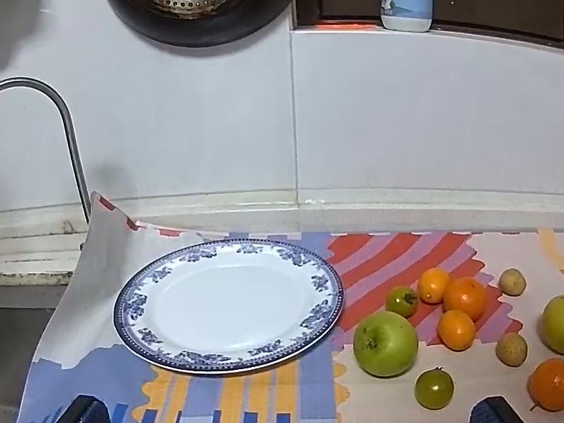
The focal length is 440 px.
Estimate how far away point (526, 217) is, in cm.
50.2
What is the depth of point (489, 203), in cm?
50.6
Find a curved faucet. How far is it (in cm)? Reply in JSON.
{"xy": [17, 80], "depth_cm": 32.1}
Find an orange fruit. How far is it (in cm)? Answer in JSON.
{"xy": [552, 384], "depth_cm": 27.2}
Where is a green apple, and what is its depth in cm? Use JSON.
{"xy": [383, 336], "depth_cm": 31.4}
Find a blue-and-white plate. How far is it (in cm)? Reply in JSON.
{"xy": [225, 304], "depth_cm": 42.4}
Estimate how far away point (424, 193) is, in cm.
51.1
